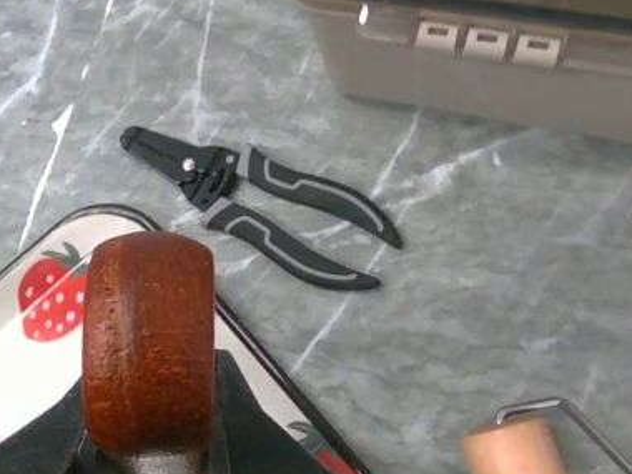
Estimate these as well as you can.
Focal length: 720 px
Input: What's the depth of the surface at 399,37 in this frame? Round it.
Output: 13 in.
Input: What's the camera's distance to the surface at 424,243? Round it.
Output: 16 in.
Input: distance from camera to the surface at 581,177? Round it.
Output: 16 in.
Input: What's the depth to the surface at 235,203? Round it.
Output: 16 in.
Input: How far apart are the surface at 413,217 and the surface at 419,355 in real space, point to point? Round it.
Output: 3 in.
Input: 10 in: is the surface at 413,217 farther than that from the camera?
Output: Yes.
